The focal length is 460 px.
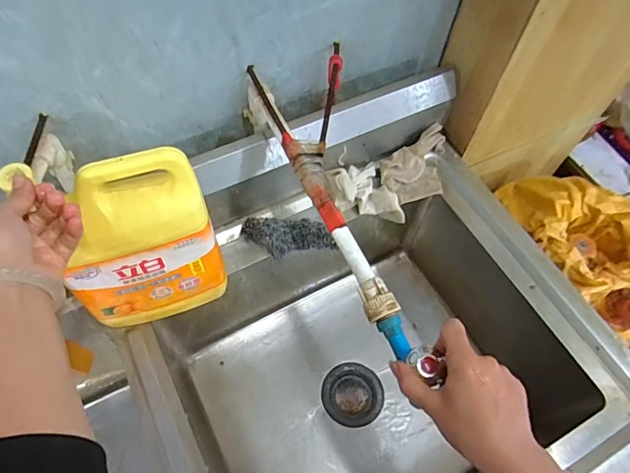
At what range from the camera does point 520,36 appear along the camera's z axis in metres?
0.650

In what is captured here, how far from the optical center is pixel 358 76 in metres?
0.768

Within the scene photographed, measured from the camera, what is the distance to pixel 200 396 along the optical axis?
857 millimetres

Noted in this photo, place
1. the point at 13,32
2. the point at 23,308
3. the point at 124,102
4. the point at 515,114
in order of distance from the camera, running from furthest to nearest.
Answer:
1. the point at 515,114
2. the point at 124,102
3. the point at 13,32
4. the point at 23,308

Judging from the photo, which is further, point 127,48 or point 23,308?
point 127,48

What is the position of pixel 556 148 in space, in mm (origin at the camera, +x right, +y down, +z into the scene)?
(547, -200, 1045)

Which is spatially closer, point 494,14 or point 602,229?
point 494,14

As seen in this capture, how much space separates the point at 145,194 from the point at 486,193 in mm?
563

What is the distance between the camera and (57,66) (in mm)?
507

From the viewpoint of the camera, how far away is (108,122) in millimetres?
599

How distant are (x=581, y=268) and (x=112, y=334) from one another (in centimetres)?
77.8

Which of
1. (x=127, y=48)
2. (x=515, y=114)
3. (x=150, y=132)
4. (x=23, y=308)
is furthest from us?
(x=515, y=114)

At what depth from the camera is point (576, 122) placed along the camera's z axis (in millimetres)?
976

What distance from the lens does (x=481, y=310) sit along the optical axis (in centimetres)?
83.7

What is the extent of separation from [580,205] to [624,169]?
373 millimetres

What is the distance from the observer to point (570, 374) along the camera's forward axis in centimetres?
68.4

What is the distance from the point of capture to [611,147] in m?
1.139

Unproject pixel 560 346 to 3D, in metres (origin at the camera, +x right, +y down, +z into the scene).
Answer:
(0.365, 0.163, 0.686)

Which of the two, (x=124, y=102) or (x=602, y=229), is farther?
(x=602, y=229)

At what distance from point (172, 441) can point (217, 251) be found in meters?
0.249

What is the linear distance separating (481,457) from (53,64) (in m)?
0.573

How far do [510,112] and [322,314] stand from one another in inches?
20.33

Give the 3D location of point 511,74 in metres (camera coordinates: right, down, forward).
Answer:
(0.302, -0.248, 0.708)
